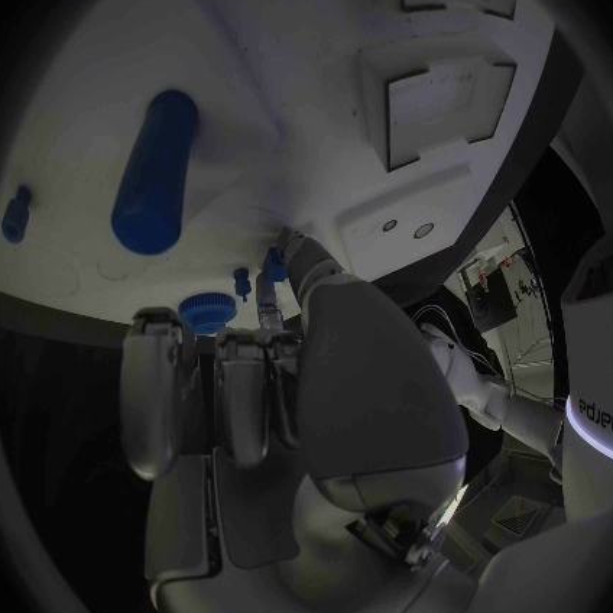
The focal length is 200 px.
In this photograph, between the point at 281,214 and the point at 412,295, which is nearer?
the point at 281,214

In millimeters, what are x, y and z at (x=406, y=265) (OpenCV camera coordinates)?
(146, -49, 258)

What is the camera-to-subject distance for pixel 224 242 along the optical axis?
0.123 meters

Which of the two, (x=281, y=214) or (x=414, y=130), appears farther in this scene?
(x=281, y=214)

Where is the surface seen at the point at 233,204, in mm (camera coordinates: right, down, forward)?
(-41, -46, 100)

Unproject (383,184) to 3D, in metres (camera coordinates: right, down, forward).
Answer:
(0.052, -0.067, 0.116)

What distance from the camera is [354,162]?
0.097 metres

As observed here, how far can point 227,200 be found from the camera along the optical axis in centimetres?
9.6

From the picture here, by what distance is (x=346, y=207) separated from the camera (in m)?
0.129

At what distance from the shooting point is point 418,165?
104 mm

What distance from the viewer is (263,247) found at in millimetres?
144

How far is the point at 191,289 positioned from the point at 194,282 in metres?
0.012

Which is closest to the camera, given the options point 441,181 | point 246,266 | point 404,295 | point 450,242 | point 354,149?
point 354,149

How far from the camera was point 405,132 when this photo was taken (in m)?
0.061

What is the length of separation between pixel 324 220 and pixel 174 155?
112 mm

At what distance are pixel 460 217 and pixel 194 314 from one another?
0.952 feet

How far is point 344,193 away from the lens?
0.116 meters

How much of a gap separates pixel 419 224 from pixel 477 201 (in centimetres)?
8.3

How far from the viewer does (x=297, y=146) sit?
0.267 ft

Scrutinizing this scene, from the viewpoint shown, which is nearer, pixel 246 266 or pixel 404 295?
pixel 246 266

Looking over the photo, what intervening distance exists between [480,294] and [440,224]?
1.774 meters

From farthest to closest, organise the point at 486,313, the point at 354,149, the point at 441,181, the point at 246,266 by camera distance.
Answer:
1. the point at 486,313
2. the point at 246,266
3. the point at 441,181
4. the point at 354,149

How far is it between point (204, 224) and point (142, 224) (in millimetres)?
82
